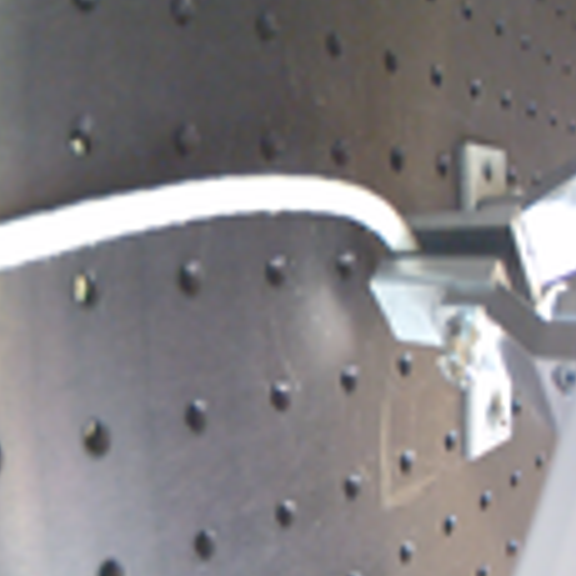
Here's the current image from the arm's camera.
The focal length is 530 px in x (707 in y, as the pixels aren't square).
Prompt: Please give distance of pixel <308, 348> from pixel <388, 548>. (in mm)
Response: ~62 mm.

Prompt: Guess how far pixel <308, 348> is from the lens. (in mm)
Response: ~145 mm.

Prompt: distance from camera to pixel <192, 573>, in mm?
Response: ~124 mm.

